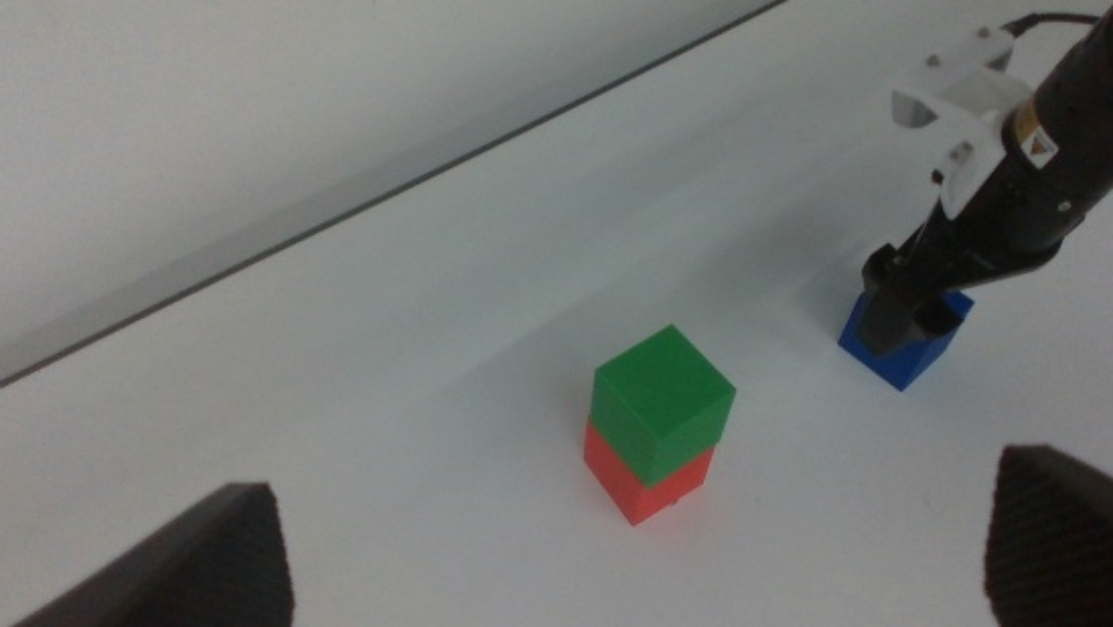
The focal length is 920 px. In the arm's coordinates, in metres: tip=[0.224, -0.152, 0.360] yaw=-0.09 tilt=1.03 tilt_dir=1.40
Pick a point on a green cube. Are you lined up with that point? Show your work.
Green cube: at (661, 396)
Where the gripper would land if lowered vertically: below the image
Gap right in the image ~ 0.059 m
Gap up in the image ~ 0.187 m
Image right, in the arm's axes = (cos(yaw), sin(yaw)) = (cos(-0.09), sin(-0.09)) = (0.996, -0.090)
Image up, in the arm's axes = (-sin(yaw), cos(yaw)) = (0.090, 0.996)
Move = gap right * image right + gap up * image up = 0.059 * (0.996, -0.090) + 0.187 * (0.090, 0.996) = (0.076, 0.181) m
New position = tip + move = (0.224, -0.152) + (0.076, 0.181) = (0.300, 0.029) m
Length of the move = sqrt(0.076**2 + 0.181**2) = 0.196 m
Lined up (within 0.02 m)? 0.196 >= 0.02, so no
